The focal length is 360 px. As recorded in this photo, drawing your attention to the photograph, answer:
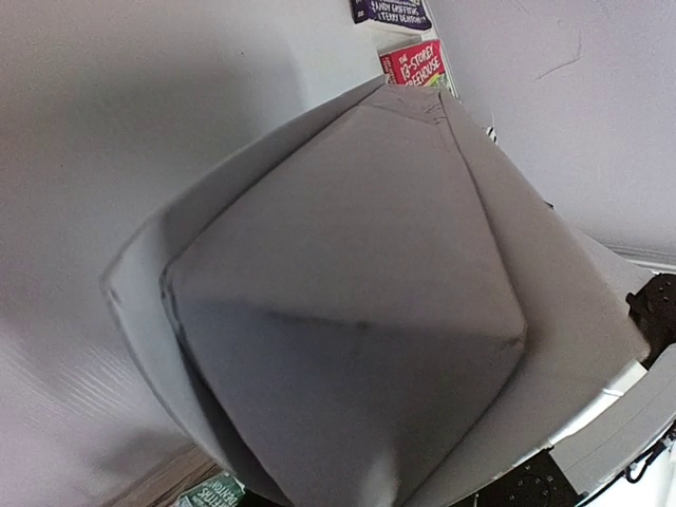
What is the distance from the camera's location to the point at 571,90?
46.6cm

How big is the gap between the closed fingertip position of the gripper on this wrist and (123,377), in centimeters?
19.7

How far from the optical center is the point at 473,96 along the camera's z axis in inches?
23.27

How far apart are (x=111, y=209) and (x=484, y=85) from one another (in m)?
0.613

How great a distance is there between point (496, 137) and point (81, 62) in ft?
2.221

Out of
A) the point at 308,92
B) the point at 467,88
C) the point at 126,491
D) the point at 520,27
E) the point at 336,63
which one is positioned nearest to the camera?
the point at 126,491

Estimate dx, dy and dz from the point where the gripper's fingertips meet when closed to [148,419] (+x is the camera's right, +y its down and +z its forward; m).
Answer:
(-0.139, 0.081, 0.140)

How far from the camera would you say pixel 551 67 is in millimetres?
460

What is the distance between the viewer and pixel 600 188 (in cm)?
56.1

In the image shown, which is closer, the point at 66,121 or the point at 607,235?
the point at 66,121

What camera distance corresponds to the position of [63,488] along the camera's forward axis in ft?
0.580

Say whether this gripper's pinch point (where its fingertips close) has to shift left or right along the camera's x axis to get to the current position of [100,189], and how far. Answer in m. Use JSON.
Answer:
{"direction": "left", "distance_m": 0.145}

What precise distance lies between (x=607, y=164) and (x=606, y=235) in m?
0.190

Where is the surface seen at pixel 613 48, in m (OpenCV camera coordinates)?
(0.433, -0.303, 0.368)

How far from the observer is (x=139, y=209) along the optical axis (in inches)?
8.61

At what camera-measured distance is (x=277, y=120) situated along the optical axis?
29.4 centimetres

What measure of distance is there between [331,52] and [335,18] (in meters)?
0.044

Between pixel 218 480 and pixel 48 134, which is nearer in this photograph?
pixel 48 134

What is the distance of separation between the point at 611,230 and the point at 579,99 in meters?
0.316

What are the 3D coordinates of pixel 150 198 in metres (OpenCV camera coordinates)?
(-0.121, -0.034, 0.224)

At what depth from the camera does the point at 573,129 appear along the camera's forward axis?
0.517 meters

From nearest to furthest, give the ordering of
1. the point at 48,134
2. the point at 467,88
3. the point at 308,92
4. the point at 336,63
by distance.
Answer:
the point at 48,134 → the point at 308,92 → the point at 336,63 → the point at 467,88

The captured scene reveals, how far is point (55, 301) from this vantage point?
0.180 m

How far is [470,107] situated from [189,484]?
0.706 m

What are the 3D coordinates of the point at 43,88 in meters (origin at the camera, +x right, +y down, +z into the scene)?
(-0.173, -0.097, 0.156)

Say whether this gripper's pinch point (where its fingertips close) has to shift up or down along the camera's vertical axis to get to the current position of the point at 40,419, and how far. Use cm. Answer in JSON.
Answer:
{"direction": "down", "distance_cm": 6.4}

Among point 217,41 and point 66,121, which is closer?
point 66,121
